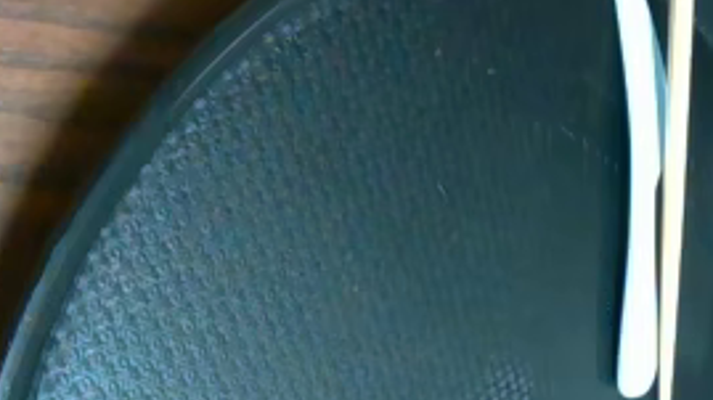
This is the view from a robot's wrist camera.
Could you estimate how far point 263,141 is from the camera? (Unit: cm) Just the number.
23.9
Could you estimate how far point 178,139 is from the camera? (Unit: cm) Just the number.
22.7
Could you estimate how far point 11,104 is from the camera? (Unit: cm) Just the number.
20.9
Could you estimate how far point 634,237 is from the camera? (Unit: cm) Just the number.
32.1
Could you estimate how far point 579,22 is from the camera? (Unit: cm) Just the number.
29.0
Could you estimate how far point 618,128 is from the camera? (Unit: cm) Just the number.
31.3
